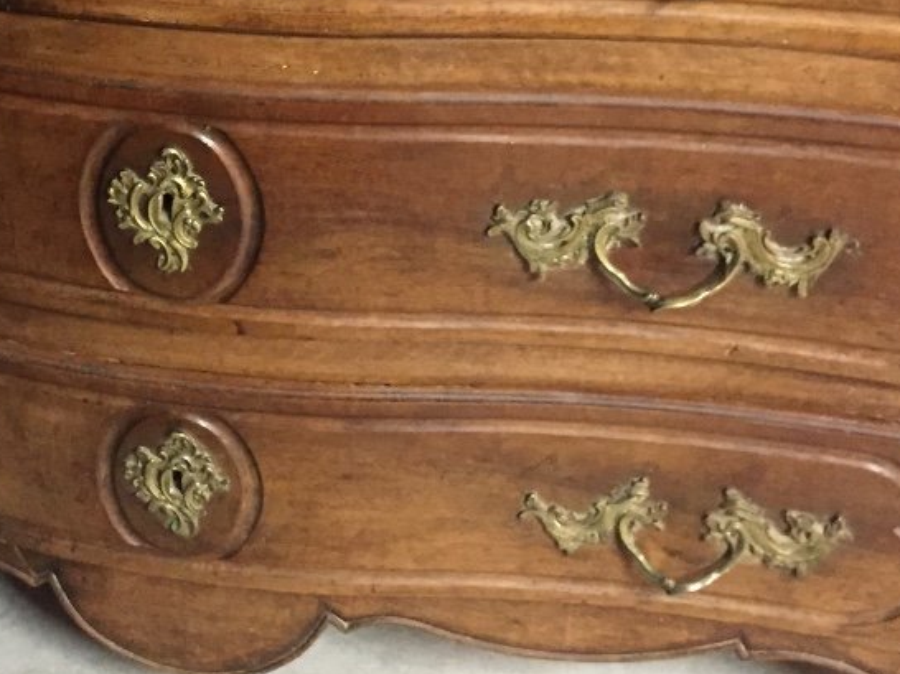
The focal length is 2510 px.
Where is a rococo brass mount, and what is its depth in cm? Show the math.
Pixel: (623, 228)
Edges: (488, 228), (849, 248)
Size in pixels = sqrt((849 - 488)**2 + (248 - 228)**2) = 362 px
True size ~ 26.5 cm
Depth = focal length * true size / size in pixels = 2510 * 26.5 / 362 = 183.7 cm
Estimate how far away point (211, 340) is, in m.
1.941
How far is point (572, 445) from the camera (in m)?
1.945
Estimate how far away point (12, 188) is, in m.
1.929
